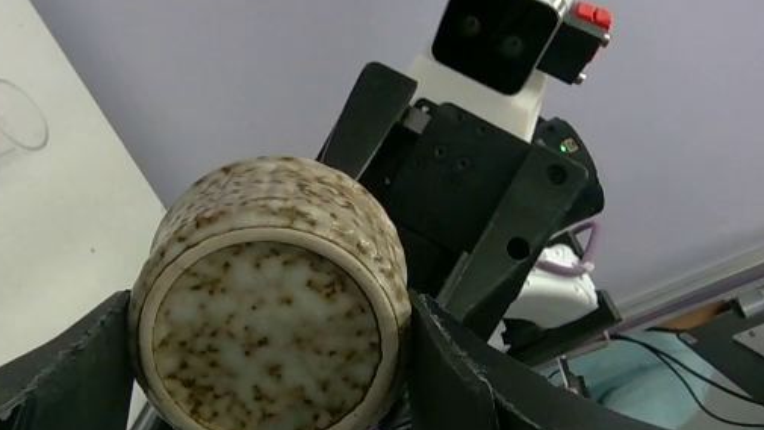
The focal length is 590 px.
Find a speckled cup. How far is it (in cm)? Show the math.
Position in the image: (271, 309)
Endpoints: (130, 309), (409, 309)
Size in the image = 409 - 130 = 279 px
Physical size: about 6.1 cm
Depth = focal length * physical size / size in the image = 590 * 6.1 / 279 = 12.9 cm
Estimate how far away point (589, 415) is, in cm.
7.5
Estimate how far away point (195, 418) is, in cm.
13.3
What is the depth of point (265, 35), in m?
0.74
